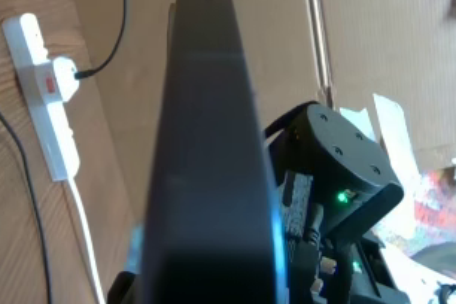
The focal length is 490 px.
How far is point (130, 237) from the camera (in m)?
0.95
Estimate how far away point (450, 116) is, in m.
0.94
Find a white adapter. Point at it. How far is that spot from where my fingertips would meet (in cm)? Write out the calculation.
Where the fingertips would meet: pixel (168, 297), depth ≈ 9.5 cm
White adapter: pixel (46, 75), depth ≈ 55.9 cm
Forward = object depth - fingertip depth = 55.9 - 9.5 = 46.4 cm
Right of the fingertips ≈ -14.4 cm
Down from the fingertips ≈ -9.3 cm
Distance = √(forward² + right² + down²) = √(46.4² + (-14.4)² + (-9.3)²) = 49.5 cm
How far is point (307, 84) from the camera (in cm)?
93.7
